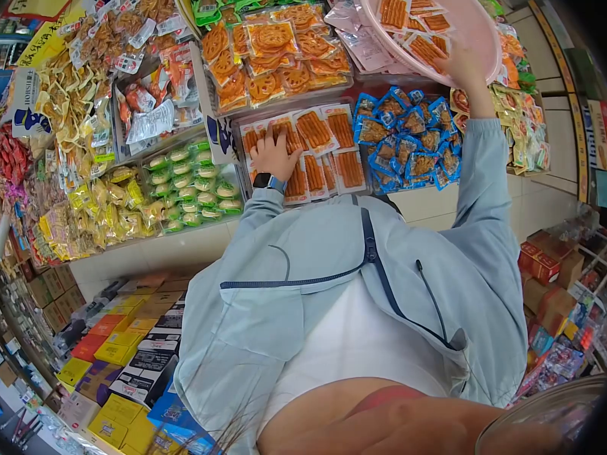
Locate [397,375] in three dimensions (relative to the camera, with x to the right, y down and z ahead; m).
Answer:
(0.079, 0.118, 0.151)

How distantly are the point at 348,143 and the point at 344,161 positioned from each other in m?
0.047

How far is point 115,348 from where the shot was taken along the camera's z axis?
0.720m

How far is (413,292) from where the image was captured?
20.1 centimetres

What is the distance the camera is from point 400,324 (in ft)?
0.585

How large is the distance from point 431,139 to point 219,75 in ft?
1.669

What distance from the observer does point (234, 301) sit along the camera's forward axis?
0.203 meters

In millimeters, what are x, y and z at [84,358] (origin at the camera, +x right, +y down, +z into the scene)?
(-1064, 656, 628)

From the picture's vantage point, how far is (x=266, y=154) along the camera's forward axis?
0.500 meters

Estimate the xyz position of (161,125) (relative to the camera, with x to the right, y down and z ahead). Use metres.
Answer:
(-0.320, -0.242, 0.432)

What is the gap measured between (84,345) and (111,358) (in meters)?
0.317

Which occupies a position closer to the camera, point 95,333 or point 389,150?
point 389,150

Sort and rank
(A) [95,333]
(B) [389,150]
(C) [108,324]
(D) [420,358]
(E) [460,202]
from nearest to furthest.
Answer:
(D) [420,358], (E) [460,202], (B) [389,150], (A) [95,333], (C) [108,324]

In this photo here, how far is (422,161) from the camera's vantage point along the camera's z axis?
52.1 centimetres

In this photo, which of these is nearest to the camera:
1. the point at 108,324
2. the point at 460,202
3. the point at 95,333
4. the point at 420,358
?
the point at 420,358

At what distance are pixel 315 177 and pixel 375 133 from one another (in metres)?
0.183

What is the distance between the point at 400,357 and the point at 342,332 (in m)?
0.056

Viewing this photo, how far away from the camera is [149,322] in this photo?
1024 millimetres

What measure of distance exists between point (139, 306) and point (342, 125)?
4.867 feet

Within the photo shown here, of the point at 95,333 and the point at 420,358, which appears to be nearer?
the point at 420,358

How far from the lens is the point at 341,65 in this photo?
38.3 centimetres

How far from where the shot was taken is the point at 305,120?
20.65 inches
